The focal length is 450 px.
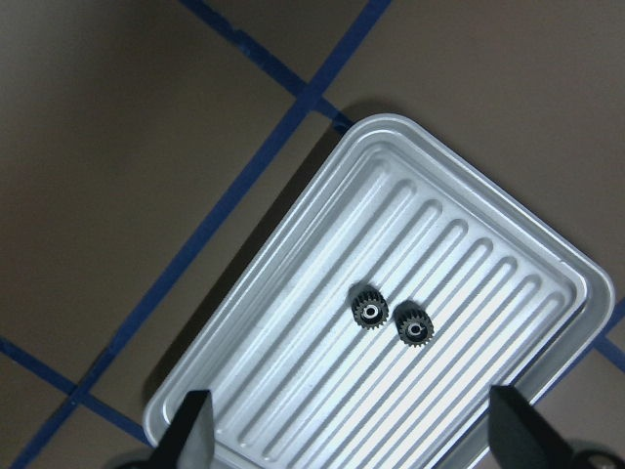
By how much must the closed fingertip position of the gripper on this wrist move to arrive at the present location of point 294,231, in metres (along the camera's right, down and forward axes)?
(-0.024, -0.060, 0.112)

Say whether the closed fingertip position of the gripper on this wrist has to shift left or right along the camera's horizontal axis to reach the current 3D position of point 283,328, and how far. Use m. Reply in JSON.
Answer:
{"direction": "left", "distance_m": 0.031}

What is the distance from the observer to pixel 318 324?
0.287m

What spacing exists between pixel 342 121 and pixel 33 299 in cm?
21.8

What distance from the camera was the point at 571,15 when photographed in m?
0.249

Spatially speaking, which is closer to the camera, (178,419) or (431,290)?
(178,419)

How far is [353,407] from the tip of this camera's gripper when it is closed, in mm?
153

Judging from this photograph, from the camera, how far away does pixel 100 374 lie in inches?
11.57

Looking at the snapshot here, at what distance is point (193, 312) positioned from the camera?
0.285 m

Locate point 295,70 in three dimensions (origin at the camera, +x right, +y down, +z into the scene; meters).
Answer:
(-0.011, -0.091, 0.253)

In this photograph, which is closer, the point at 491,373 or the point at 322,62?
the point at 322,62

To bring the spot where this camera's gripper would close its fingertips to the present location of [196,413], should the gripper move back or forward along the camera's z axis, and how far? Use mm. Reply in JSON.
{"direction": "back", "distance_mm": 31}

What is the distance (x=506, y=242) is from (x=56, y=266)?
0.901 ft

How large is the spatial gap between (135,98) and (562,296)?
28.3 cm

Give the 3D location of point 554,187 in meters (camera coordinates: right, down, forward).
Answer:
(0.143, -0.028, 0.271)

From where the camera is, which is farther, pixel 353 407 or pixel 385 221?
pixel 353 407

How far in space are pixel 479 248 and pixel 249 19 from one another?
0.187m

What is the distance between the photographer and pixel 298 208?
0.264m

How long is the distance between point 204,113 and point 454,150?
14.5 cm

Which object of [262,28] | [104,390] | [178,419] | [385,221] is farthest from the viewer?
[104,390]

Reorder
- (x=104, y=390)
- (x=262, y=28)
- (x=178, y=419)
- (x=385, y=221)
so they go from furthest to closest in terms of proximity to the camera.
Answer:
(x=104, y=390) > (x=385, y=221) > (x=262, y=28) > (x=178, y=419)

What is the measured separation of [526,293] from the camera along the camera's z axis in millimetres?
285

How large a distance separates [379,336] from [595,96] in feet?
0.624

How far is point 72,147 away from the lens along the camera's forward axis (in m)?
0.260

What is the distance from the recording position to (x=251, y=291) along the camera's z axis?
0.281 metres

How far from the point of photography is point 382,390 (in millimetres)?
299

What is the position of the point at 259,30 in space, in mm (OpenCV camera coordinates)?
(-30, -111, 248)
